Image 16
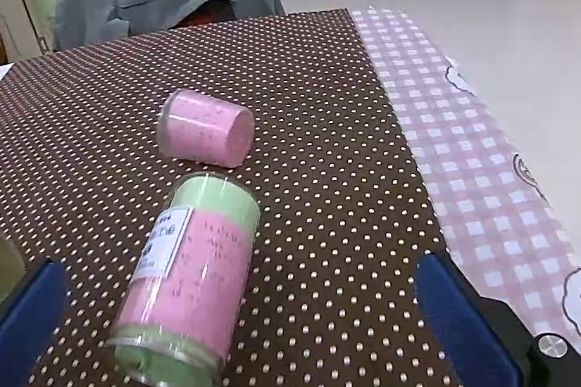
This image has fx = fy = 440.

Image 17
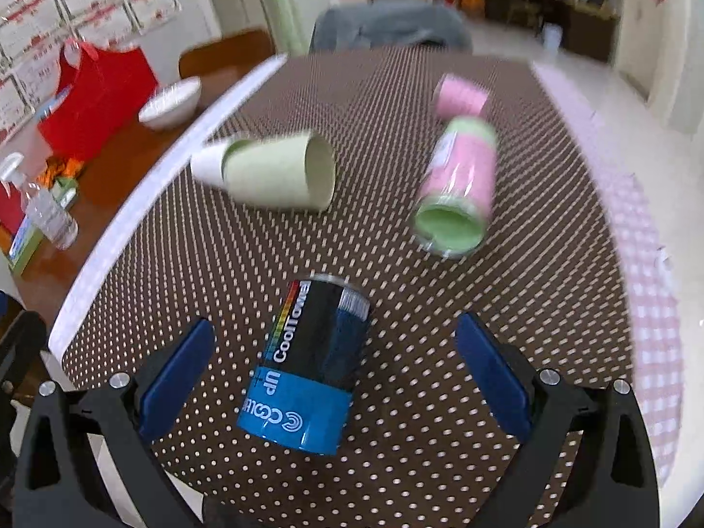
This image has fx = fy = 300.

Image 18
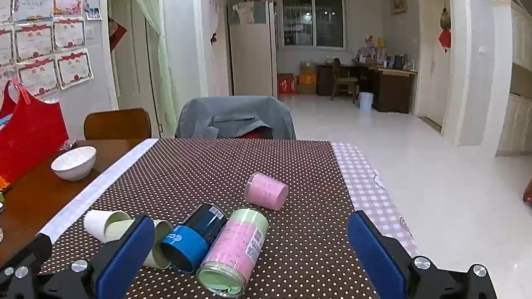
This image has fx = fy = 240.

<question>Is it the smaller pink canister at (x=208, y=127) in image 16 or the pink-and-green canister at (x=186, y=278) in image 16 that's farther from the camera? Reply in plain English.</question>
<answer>Checking the smaller pink canister at (x=208, y=127) in image 16 against the pink-and-green canister at (x=186, y=278) in image 16, the farther from the camera turns out to be the smaller pink canister.</answer>
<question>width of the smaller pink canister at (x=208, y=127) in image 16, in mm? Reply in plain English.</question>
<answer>The smaller pink canister at (x=208, y=127) in image 16 measures 60mm across.</answer>
